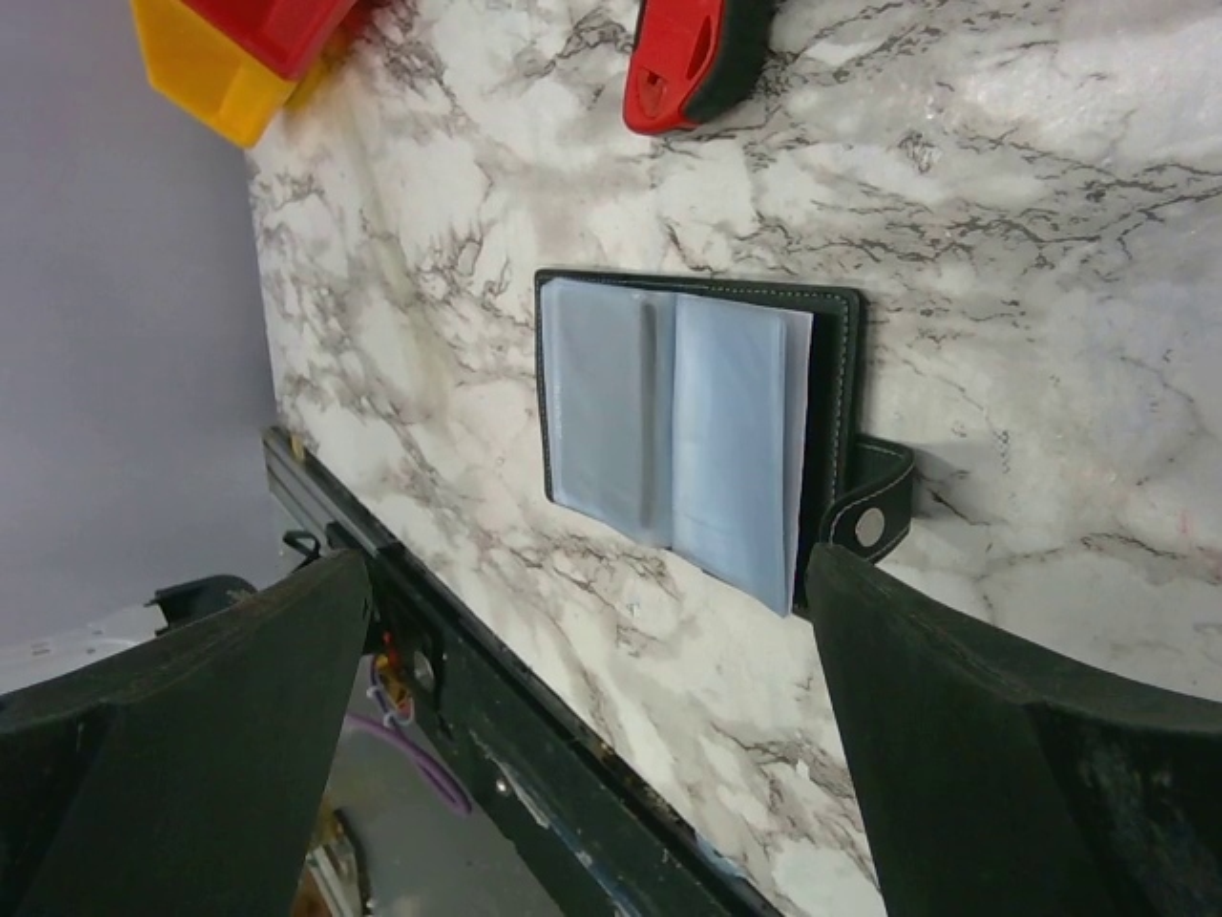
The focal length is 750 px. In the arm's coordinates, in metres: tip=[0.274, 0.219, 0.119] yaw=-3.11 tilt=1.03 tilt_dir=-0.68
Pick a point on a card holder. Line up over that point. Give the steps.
Card holder: pixel (863, 524)
Going straight down, the gripper lands at: (880, 467)
Error right in the picture ≈ 0.014 m (as if seen from straight overhead; perspective puts the point's pixel left of the landing spot)
Error up in the picture ≈ -0.005 m
Picture right, in the arm's axes = (cos(yaw), sin(yaw)) = (cos(-3.11), sin(-3.11)) = (-1.000, -0.032)
Picture up, in the arm's axes = (-sin(yaw), cos(yaw)) = (0.032, -1.000)
Move = error right * picture right + error up * picture up = 0.014 * (-1.000, -0.032) + (-0.005) * (0.032, -1.000) = (-0.014, 0.005) m
Goal = tip + move = (0.274, 0.219) + (-0.014, 0.005) = (0.260, 0.224) m
Length of the move = sqrt((-0.014)^2 + 0.005^2) = 0.015 m
Already lined up (within 0.02 m)? 0.015 < 0.02, so yes
